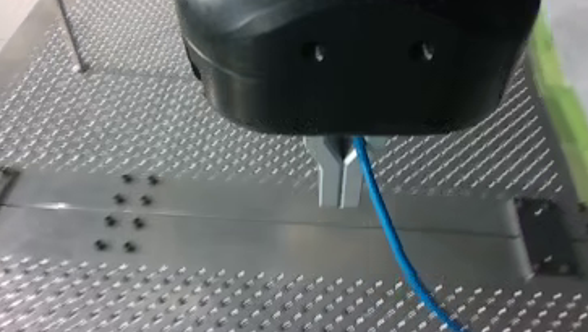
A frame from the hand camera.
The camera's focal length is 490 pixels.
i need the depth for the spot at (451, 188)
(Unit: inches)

22.8

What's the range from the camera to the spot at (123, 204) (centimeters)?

55.3

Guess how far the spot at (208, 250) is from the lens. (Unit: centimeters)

51.7

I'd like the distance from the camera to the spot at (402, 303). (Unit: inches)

19.0

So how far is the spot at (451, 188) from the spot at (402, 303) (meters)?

0.166

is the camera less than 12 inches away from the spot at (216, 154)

nope

